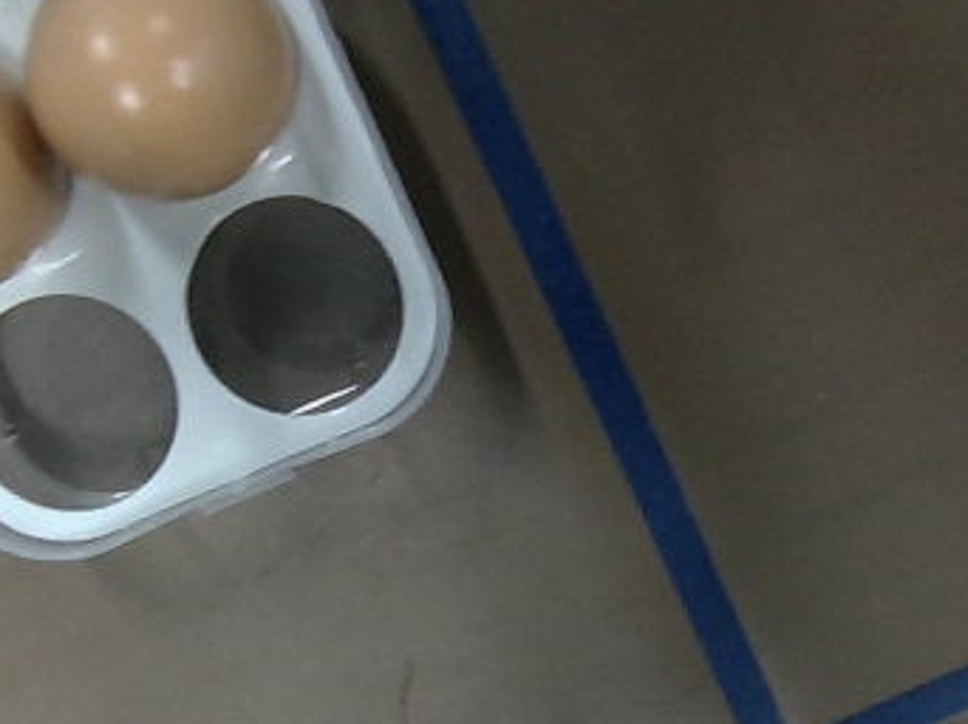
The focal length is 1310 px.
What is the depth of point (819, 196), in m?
0.271
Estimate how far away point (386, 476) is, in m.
0.281
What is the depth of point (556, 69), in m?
0.265
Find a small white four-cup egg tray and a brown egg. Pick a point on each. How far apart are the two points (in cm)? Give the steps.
Small white four-cup egg tray: pixel (120, 250), depth ≈ 24.5 cm
Brown egg: pixel (162, 63), depth ≈ 21.1 cm
Gap across the image ≈ 2.9 cm
Depth gap = 24.5 - 21.1 = 3.4 cm
Total distance = √(gap across the image² + depth gap²) = √(2.9² + 3.4²) = 4.5 cm
